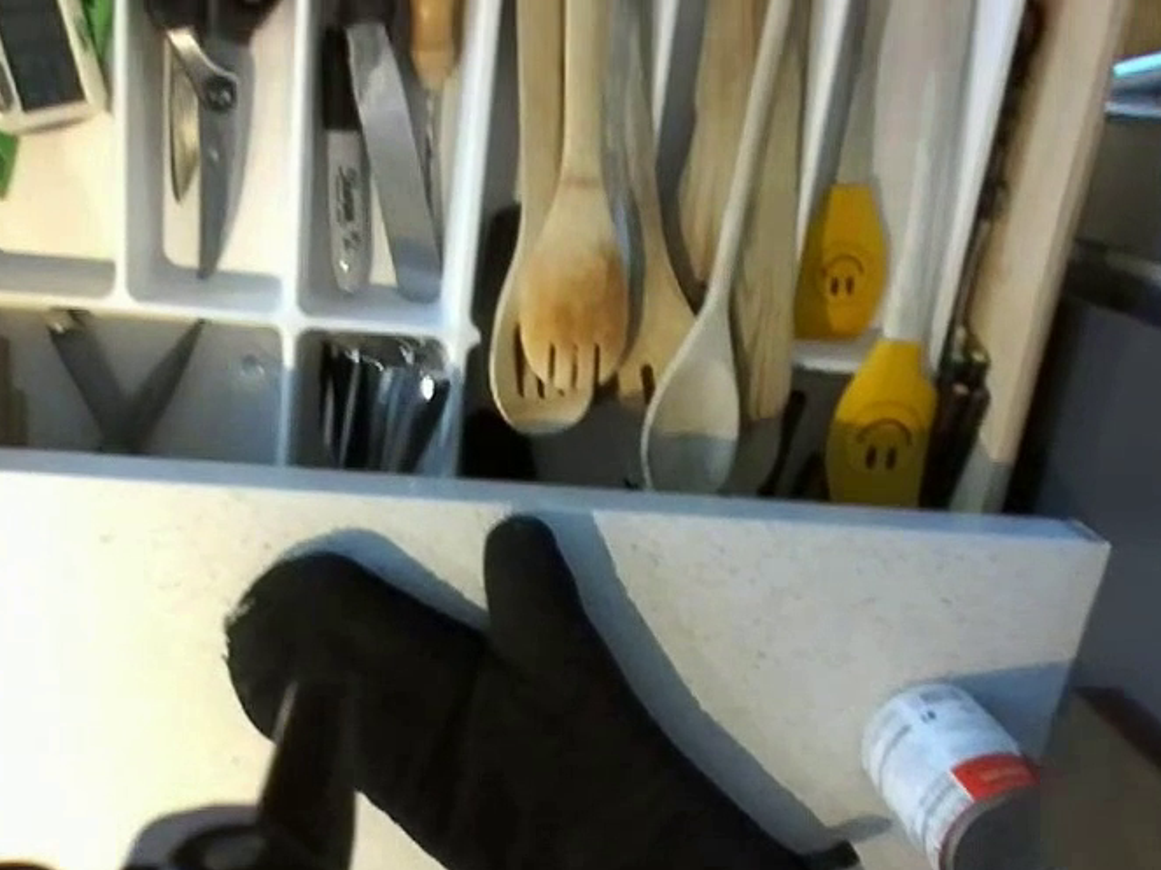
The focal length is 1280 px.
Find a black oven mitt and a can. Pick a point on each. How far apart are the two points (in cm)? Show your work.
Black oven mitt: pixel (540, 795), depth ≈ 66.4 cm
Can: pixel (951, 795), depth ≈ 61.9 cm
Gap across the image ≈ 19.5 cm
Depth gap = 66.4 - 61.9 = 4.5 cm
Total distance = sqrt(gap across the image^2 + depth gap^2) = sqrt(19.5^2 + 4.5^2) = 20.0 cm
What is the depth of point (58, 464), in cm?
62.5
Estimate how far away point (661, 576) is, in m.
0.677
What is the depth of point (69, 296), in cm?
70.7
